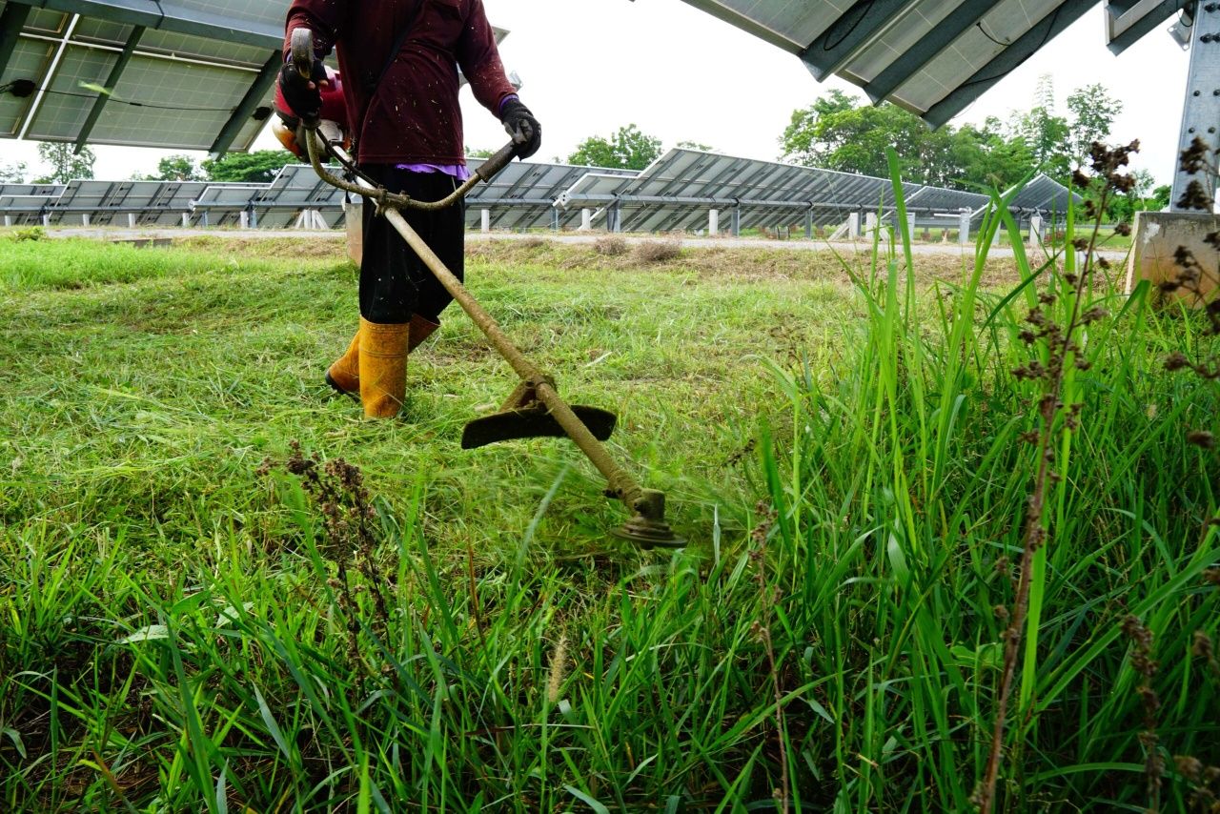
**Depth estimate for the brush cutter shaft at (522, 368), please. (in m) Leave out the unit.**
2.818

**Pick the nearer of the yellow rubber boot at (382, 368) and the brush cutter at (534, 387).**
brush cutter

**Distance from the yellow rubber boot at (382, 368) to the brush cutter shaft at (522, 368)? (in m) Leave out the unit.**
1.248

